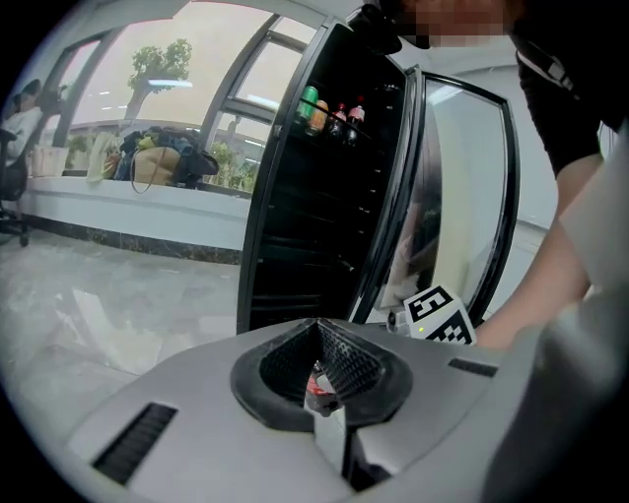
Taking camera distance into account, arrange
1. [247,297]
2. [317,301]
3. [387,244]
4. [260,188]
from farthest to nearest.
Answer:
[317,301]
[387,244]
[247,297]
[260,188]

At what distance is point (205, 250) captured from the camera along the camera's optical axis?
74.8 centimetres

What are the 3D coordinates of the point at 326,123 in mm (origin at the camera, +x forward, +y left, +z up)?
(413, -41, 438)

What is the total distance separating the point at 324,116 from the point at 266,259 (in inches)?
19.80

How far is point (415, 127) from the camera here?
13.09 inches

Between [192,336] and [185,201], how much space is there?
686 millimetres

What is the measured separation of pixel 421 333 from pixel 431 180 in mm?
779

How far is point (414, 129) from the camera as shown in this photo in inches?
13.16

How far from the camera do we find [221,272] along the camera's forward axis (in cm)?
73.8

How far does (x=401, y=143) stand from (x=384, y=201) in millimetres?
206

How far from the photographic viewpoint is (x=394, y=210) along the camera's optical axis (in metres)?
0.386

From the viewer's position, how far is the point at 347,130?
423 mm

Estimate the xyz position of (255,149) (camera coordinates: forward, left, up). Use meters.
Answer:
(0.928, 0.434, 0.755)

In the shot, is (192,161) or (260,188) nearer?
(260,188)

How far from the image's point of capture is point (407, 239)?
68.9cm

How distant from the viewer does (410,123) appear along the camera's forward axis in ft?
1.127

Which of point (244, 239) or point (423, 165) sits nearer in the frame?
point (244, 239)

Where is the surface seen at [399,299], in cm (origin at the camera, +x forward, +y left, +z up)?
(71.3, -45.5, -26.0)

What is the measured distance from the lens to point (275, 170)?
10.34 inches

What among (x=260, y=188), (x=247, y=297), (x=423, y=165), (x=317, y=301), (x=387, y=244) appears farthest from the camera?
(x=423, y=165)

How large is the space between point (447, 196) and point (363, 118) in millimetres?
504

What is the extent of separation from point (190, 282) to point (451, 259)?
1196 mm
